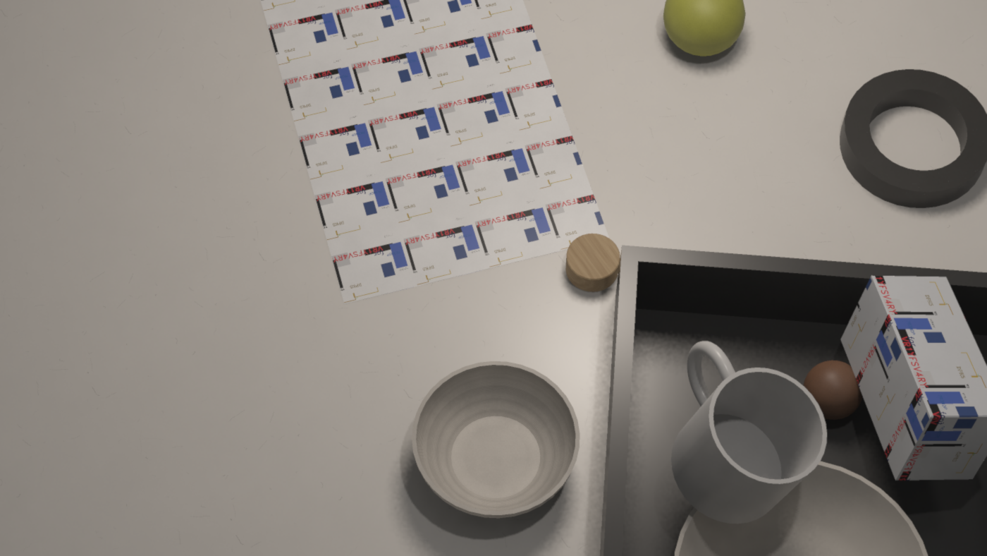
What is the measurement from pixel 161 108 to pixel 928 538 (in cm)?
68.0

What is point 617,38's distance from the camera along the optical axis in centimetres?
151.2

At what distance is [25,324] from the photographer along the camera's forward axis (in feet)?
4.54

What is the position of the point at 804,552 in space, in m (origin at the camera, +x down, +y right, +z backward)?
(0.192, 0.217, -1.289)

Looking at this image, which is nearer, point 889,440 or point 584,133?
point 889,440

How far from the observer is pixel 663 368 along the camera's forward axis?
136.3 cm

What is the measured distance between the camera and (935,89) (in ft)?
4.79

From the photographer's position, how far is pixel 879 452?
4.364 feet

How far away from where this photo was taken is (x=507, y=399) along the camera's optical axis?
1340 millimetres

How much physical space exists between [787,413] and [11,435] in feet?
1.83

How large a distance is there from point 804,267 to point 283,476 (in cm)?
40.3

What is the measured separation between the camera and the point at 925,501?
1.31 m

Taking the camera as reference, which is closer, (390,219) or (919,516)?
(919,516)

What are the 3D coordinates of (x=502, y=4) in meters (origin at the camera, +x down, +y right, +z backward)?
(-0.227, 0.007, -1.528)

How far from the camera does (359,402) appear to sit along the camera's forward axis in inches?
53.22

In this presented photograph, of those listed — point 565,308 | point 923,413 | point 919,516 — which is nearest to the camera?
point 923,413

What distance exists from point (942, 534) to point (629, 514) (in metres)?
0.22
